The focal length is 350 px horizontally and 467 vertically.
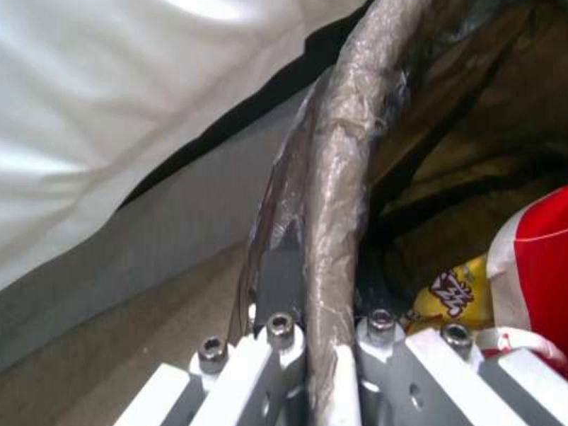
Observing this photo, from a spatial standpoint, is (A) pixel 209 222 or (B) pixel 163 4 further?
(A) pixel 209 222

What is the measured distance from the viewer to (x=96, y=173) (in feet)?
1.084

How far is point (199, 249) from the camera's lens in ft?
2.013

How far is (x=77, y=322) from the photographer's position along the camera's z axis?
1.789 ft

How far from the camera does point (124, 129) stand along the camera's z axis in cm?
32.1

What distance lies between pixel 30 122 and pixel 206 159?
27.0 cm

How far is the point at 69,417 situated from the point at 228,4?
46.3 cm

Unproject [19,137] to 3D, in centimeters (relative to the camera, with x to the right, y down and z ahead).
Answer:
(-21.2, -4.5, 27.3)

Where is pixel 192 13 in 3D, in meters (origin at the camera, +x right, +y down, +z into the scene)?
(-0.081, -0.131, 0.306)

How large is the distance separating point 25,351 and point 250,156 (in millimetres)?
416

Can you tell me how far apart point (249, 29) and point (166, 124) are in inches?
4.41

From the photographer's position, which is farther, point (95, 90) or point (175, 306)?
point (175, 306)

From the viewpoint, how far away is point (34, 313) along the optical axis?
0.496m

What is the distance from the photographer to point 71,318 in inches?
21.00

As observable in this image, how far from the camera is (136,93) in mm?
309

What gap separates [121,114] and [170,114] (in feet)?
0.155

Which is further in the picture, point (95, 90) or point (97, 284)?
point (97, 284)

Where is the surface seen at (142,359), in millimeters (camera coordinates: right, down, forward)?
(-219, 170, 523)

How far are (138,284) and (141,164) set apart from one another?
0.265 meters

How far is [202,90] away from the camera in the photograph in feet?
1.158

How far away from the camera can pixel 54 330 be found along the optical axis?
529mm
